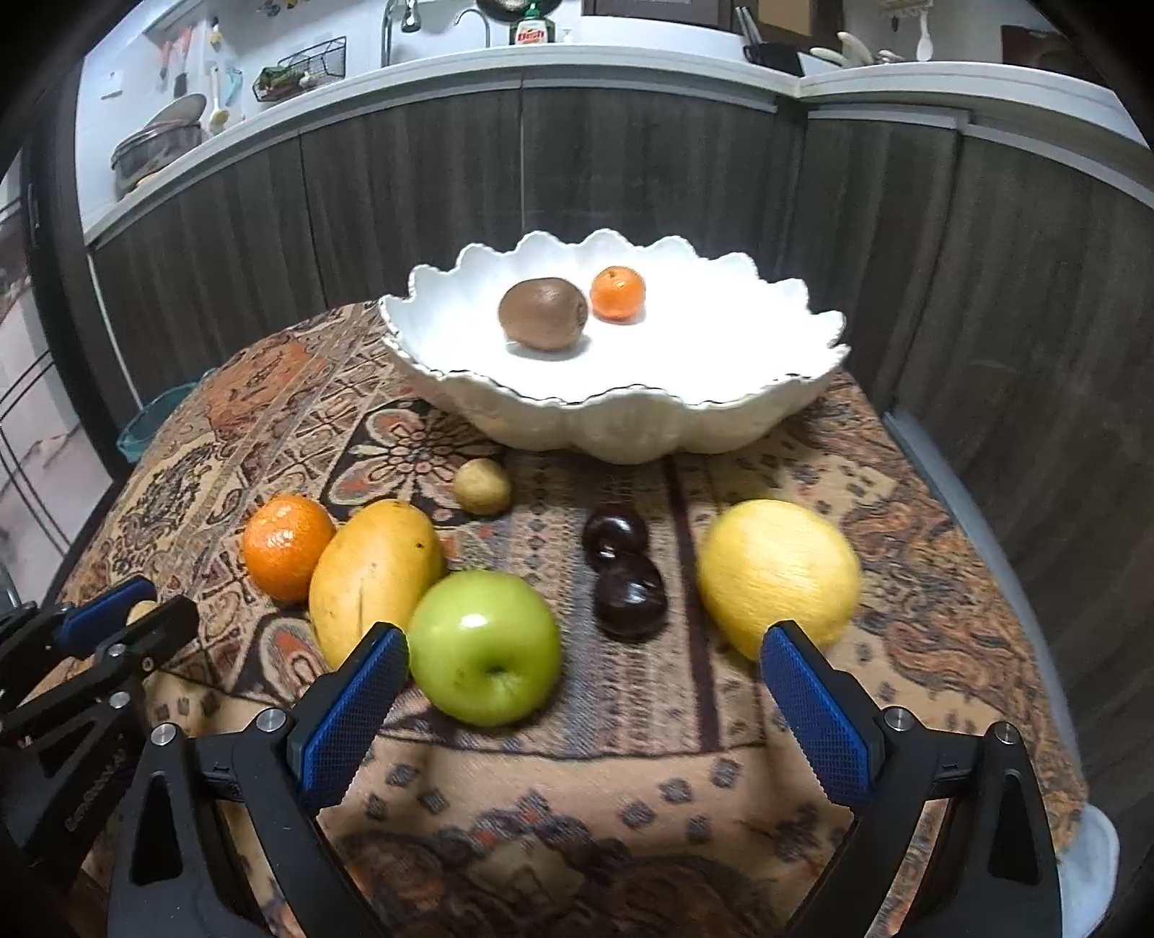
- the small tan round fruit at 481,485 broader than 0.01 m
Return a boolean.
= True
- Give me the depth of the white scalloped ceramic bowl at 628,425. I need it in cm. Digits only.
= 16.4
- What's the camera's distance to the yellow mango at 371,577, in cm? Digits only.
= 13.8
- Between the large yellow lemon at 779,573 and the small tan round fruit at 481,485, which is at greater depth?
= small tan round fruit
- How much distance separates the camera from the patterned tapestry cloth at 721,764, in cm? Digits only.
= 12.2
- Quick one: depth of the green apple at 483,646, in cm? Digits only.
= 11.3
